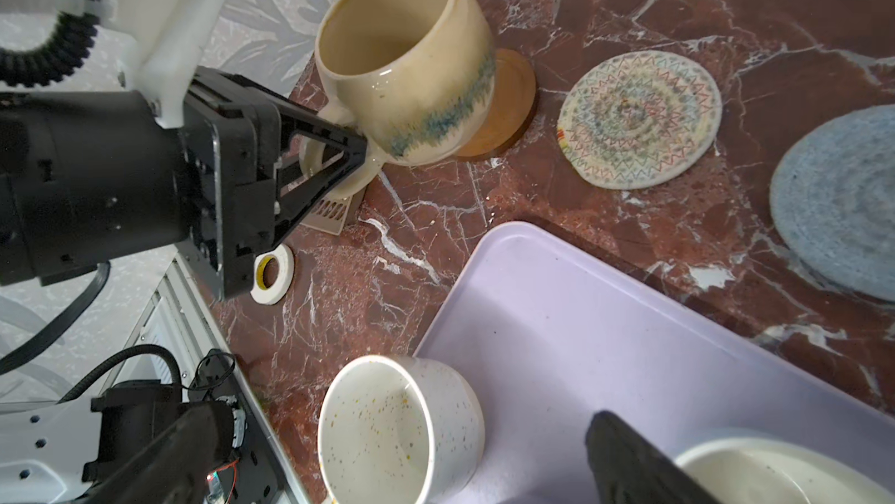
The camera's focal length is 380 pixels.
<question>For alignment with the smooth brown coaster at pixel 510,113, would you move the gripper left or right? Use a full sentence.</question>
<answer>In this image, the smooth brown coaster at pixel 510,113 sits on the gripper's right.</answer>
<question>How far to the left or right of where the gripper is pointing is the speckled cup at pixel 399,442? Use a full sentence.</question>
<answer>I need to move sideways to line up with the speckled cup at pixel 399,442, and the move is 0.3 in to the right.</answer>
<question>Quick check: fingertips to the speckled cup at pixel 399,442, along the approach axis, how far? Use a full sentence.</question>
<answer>The approach depth from the fingertips to the speckled cup at pixel 399,442 is about 5.3 in.</answer>
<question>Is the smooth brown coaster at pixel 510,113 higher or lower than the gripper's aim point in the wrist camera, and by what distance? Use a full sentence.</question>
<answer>In the gripper's frame, the smooth brown coaster at pixel 510,113 sits relative to its pointing line, up or down, at 0.3 in up.</answer>
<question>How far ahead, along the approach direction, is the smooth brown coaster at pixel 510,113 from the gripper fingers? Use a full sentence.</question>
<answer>Along the gripper's pointing direction, the smooth brown coaster at pixel 510,113 lies ahead of the fingertips by 11.0 in.</answer>
